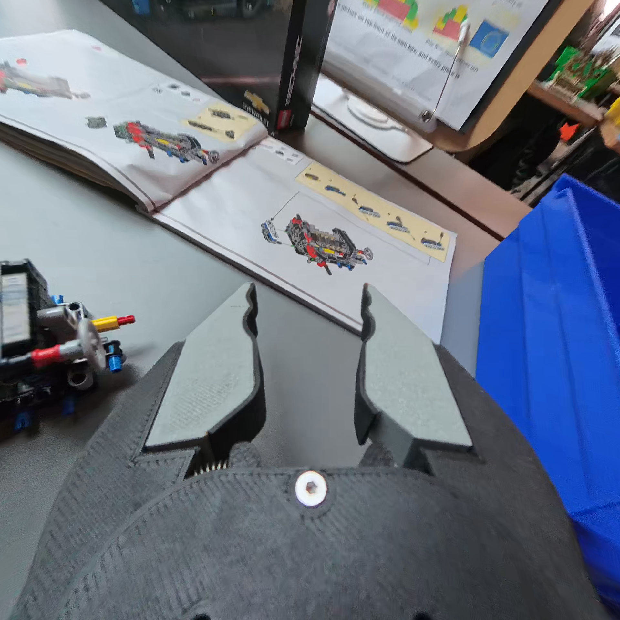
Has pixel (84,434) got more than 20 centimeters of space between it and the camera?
No
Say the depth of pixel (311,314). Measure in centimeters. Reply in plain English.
In camera coordinates, pixel (311,314) has a depth of 20.6 centimeters.
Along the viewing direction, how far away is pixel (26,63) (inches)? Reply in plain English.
The camera sees pixel (26,63) at a depth of 10.1 inches.
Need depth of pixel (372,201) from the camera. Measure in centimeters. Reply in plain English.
From the lens, pixel (372,201) is about 30.9 centimeters away.
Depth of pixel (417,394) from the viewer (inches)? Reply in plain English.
In camera coordinates, pixel (417,394) has a depth of 2.9 inches.
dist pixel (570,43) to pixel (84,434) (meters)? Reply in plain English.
The straight-line distance between pixel (570,43) and pixel (84,434) is 2.009 meters.
